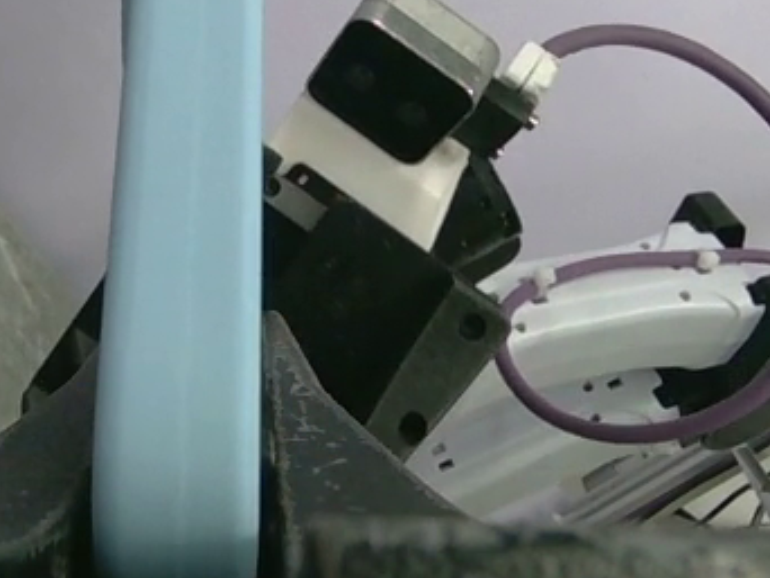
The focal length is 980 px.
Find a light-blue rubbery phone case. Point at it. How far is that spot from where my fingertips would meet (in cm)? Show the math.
Where the fingertips would meet: at (214, 323), depth: about 14.9 cm
Light-blue rubbery phone case: at (181, 403), depth: about 6.9 cm
Ahead = object depth - fingertip depth = 6.9 - 14.9 = -8.0 cm
Right of the fingertips: about 0.1 cm
Down from the fingertips: about -0.4 cm
Distance = sqrt(ahead^2 + right^2 + down^2) = sqrt((-8.0)^2 + 0.1^2 + (-0.4)^2) = 8.0 cm
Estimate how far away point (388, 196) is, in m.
0.28
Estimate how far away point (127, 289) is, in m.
0.07
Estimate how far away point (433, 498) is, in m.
0.08
